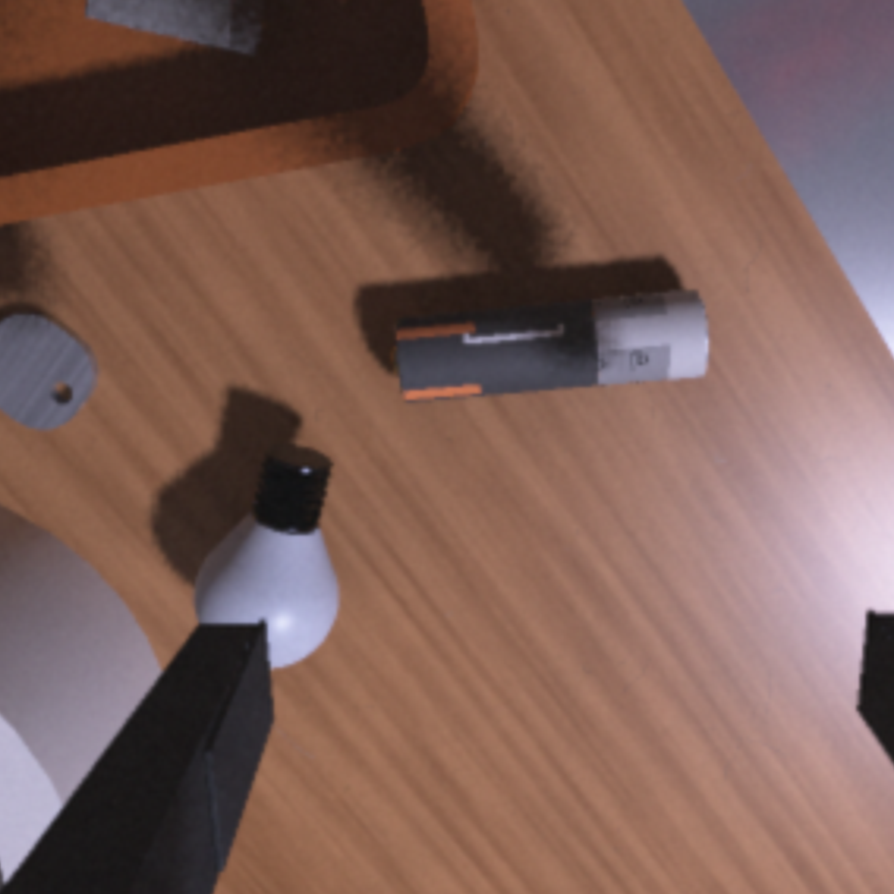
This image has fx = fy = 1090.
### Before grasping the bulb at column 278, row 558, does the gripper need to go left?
yes

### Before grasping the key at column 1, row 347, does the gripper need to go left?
yes

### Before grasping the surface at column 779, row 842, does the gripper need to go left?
no

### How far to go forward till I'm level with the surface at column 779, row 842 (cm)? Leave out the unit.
7.1

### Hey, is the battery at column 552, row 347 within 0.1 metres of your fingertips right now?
yes

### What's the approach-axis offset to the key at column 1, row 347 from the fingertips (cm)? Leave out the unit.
7.1

